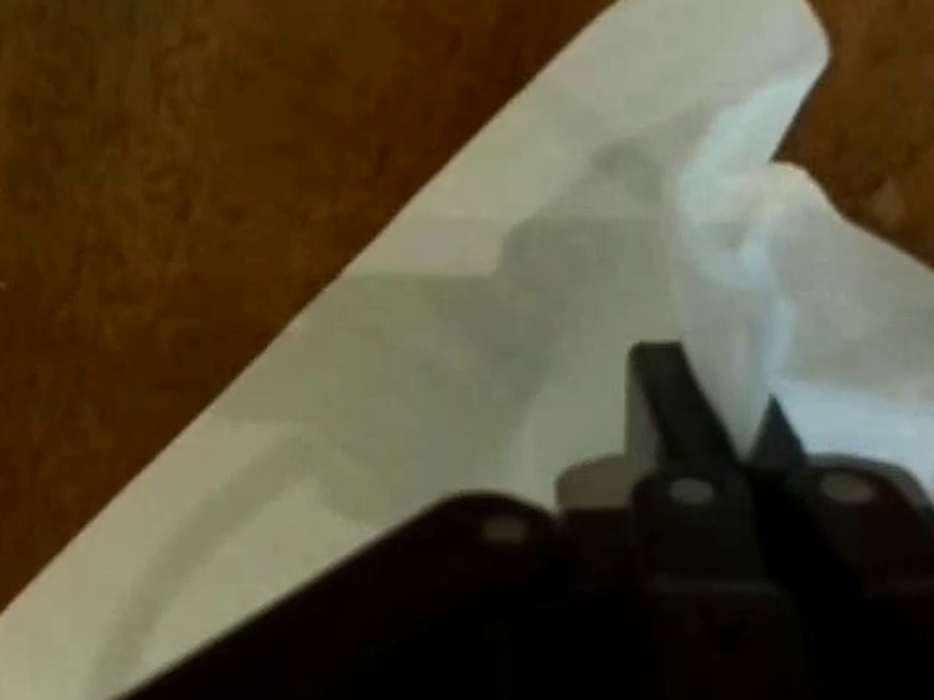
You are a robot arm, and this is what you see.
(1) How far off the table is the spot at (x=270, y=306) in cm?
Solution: approx. 0.0 cm
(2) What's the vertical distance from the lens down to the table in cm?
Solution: approx. 19.7 cm
